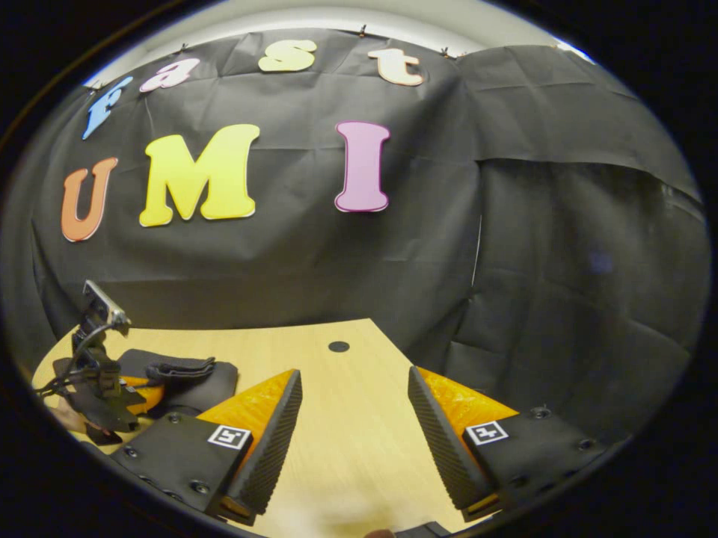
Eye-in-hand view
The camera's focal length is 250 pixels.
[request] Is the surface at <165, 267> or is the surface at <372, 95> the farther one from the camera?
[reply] It's the surface at <372, 95>.
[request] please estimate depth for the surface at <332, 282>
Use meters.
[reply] Depth: 0.772 m.
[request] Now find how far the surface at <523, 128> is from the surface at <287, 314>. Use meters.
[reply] I get 1.217 m.
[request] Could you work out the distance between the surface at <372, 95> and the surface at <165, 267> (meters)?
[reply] ~0.975 m
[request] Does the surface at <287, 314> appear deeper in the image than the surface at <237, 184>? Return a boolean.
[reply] True
